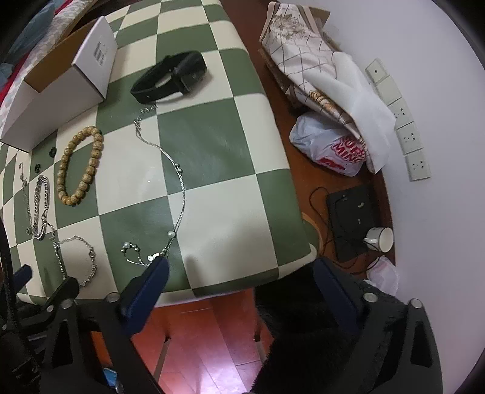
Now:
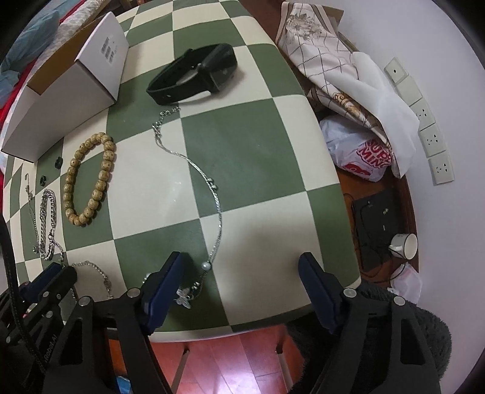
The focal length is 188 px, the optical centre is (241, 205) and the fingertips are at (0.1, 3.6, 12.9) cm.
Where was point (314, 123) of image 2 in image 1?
[267, 118]
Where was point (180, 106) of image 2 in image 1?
[157, 104]
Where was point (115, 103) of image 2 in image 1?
[104, 100]
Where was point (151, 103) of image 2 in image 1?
[133, 101]
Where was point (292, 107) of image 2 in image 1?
[251, 105]
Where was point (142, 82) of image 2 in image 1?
[127, 83]
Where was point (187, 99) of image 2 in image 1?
[162, 98]
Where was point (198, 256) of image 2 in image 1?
[165, 226]
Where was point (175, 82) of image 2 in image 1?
[154, 84]
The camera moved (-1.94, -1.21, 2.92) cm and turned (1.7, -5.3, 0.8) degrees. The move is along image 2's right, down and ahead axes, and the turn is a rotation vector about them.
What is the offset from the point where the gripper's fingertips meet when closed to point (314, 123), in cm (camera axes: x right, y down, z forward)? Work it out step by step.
Same point in image 1: (267, 118)
Lens distortion: too large to triangulate
Depth ≈ 13.5 cm
Right of the camera ≈ 6.0 cm
Down from the camera ≈ -6.8 cm
From the fingertips = (right, down, depth) − fingertips = (6.0, -6.8, 13.5) − (0.1, 3.6, 12.9) = (5.9, -10.4, 0.6) cm
Between the fingers? no
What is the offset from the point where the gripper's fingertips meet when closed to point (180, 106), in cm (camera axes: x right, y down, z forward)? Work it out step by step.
Same point in image 1: (157, 104)
Lens distortion: too large to triangulate
Depth ≈ 13.5 cm
Right of the camera ≈ -5.1 cm
Down from the camera ≈ -8.3 cm
From the fingertips = (right, down, depth) − fingertips = (-5.1, -8.3, 13.5) − (0.1, 3.6, 12.9) = (-5.2, -11.9, 0.6) cm
Between the fingers? no
